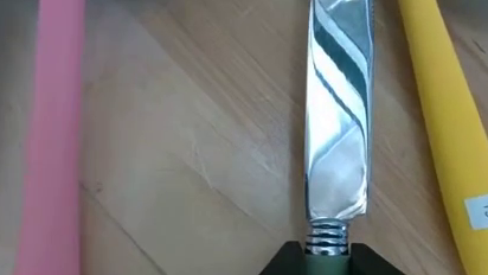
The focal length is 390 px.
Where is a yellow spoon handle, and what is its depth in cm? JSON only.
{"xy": [454, 134], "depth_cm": 11.4}
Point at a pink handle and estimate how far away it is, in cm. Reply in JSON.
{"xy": [46, 157], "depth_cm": 9.7}
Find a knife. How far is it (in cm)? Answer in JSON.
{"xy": [336, 121], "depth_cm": 10.3}
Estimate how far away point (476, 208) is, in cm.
11.1
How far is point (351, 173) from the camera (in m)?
0.101
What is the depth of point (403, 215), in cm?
11.9
